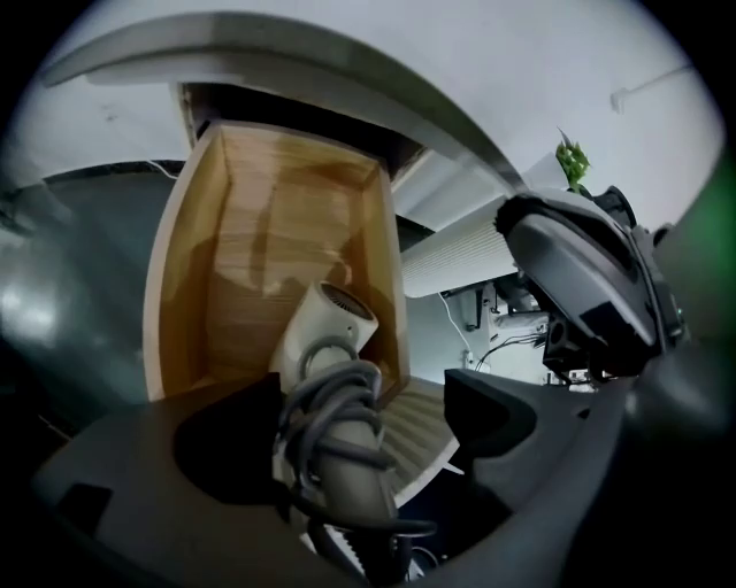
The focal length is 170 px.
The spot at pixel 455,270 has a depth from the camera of 711 millimeters.
